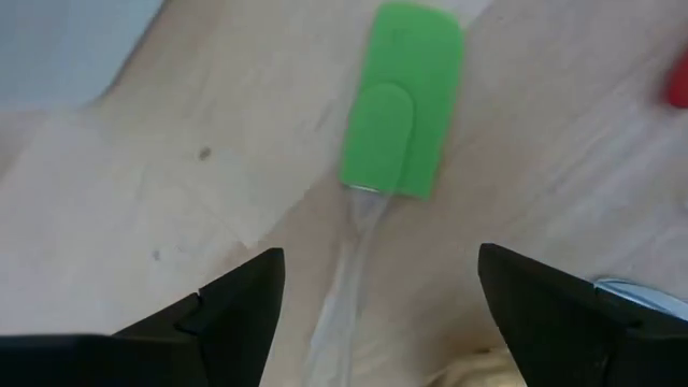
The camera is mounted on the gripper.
Ranking the green spatula seen at <403, 102> and point <586, 300> by depth, the farther comes out as the green spatula seen at <403, 102>.
From the green spatula seen at <403, 102> to point <397, 230> it is 4.6 cm.
Measured from the camera, point <458, 371> is 13.2 cm away.
